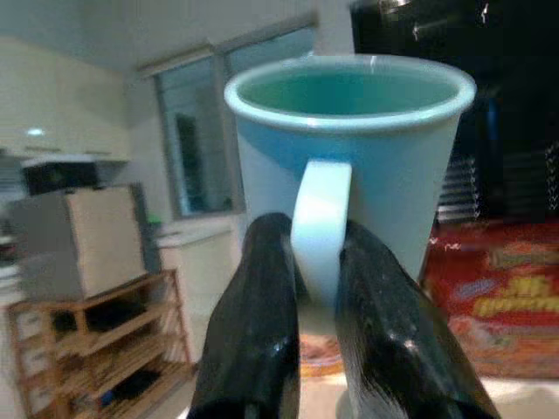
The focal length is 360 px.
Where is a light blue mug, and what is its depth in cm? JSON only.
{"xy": [346, 137], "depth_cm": 8.8}
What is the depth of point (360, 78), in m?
0.151
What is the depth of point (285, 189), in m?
0.104
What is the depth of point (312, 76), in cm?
15.2
